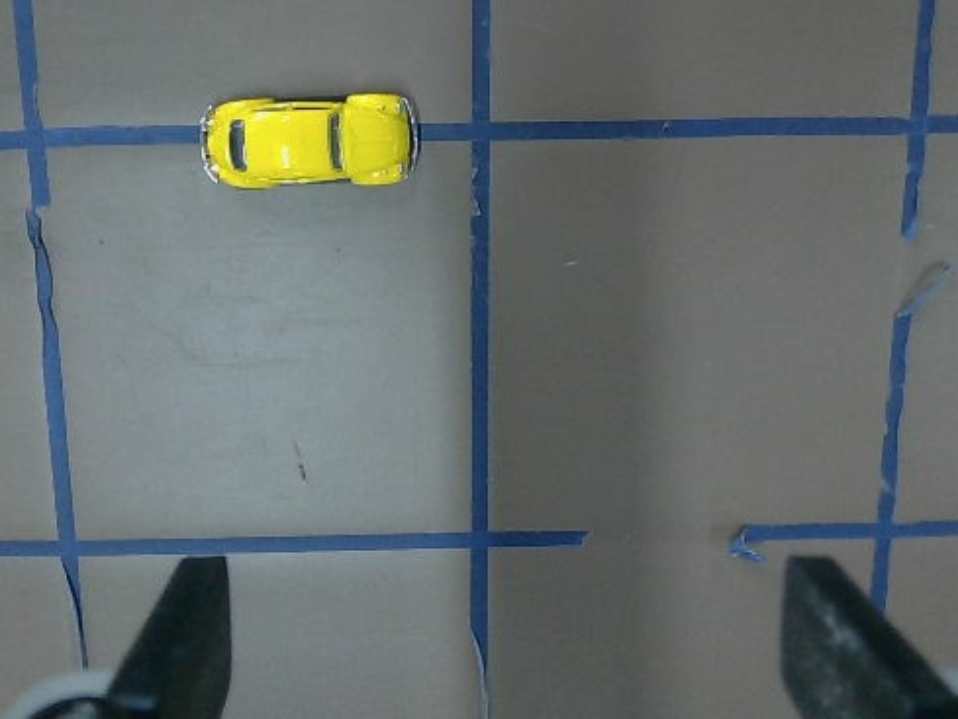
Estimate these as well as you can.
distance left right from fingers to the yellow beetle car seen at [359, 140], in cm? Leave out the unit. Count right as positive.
-5.0
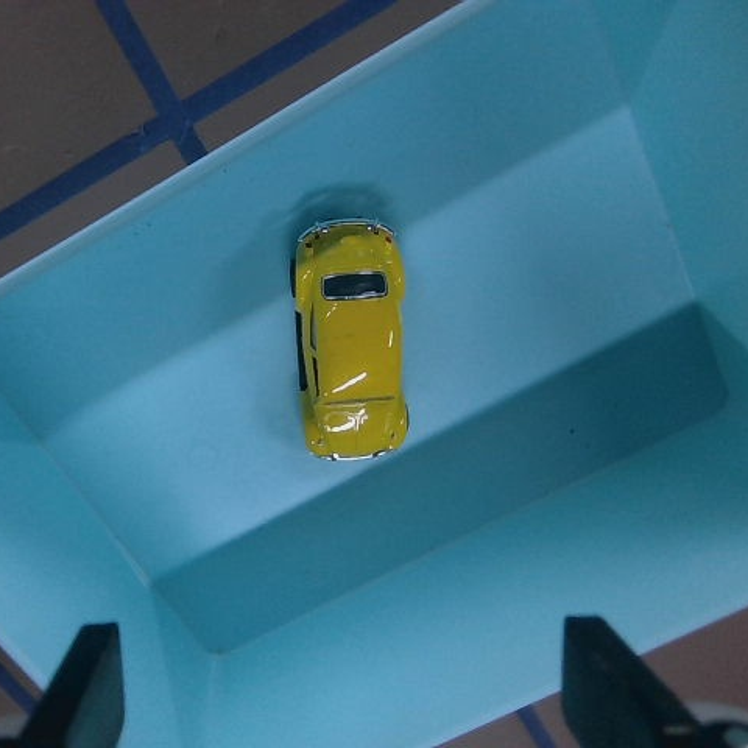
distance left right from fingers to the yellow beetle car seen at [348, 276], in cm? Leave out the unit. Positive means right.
+1.3
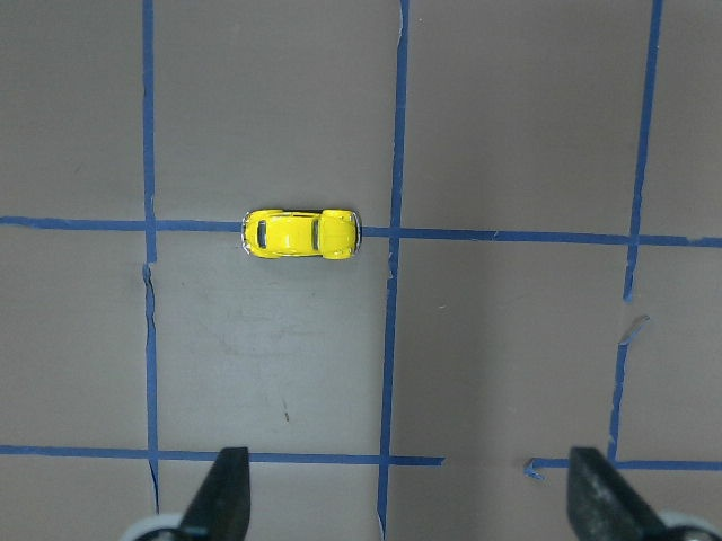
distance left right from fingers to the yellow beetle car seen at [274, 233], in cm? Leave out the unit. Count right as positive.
-9.7
